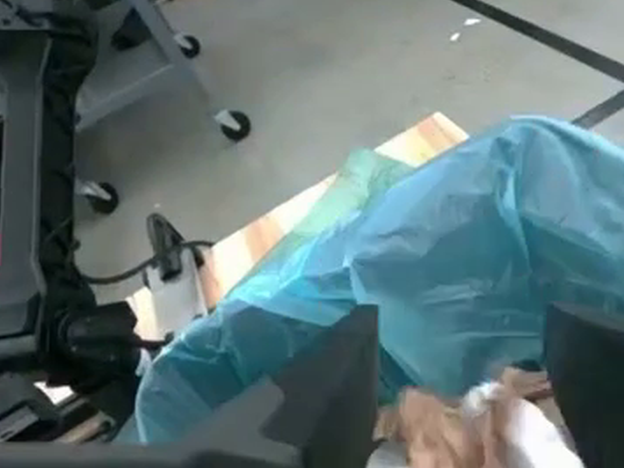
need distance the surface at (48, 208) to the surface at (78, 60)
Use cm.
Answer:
I get 13.8 centimetres.
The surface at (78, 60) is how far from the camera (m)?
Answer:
It's about 0.522 metres away.
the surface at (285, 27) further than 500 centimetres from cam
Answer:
no
